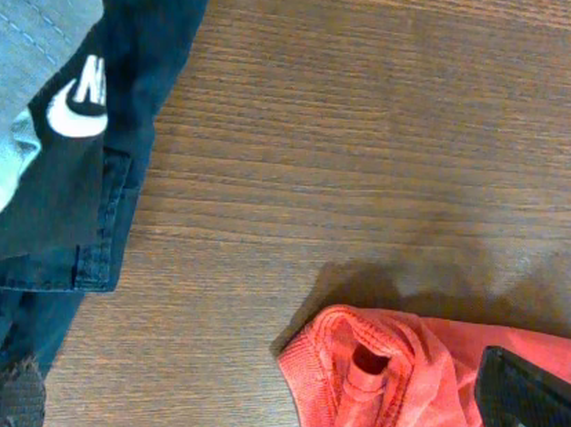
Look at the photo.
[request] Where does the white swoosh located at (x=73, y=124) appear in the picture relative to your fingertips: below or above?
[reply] above
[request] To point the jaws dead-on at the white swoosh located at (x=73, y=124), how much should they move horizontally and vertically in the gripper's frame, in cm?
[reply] 5.4cm left, 3.9cm up
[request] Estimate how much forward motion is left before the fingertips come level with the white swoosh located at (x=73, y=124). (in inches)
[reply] approx. 2.2in
